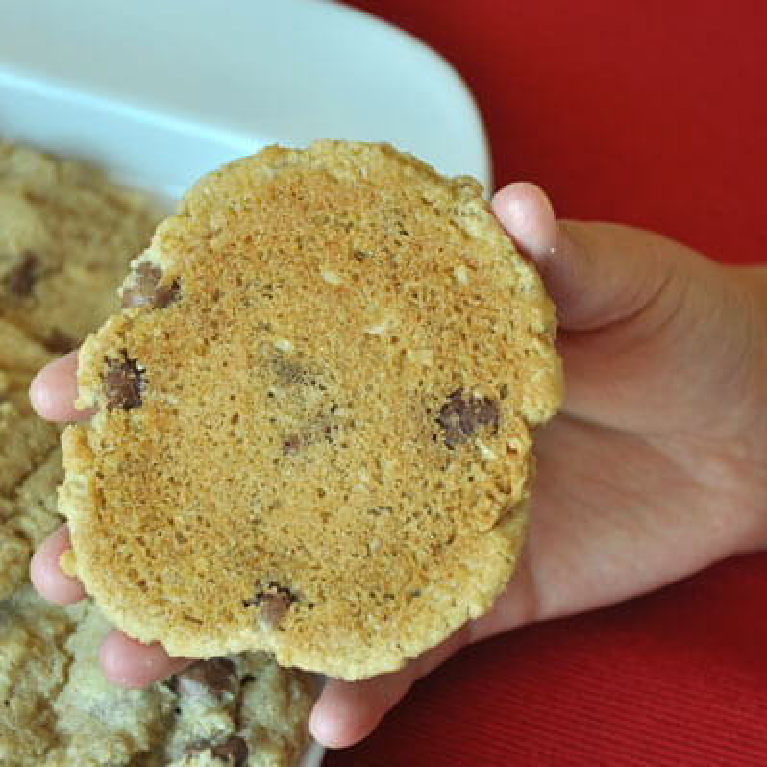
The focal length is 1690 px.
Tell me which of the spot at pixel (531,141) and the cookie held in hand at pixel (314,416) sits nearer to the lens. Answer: The cookie held in hand at pixel (314,416).
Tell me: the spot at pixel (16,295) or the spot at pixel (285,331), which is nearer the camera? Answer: The spot at pixel (285,331).
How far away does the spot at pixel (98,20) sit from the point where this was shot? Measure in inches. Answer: 14.3 inches.
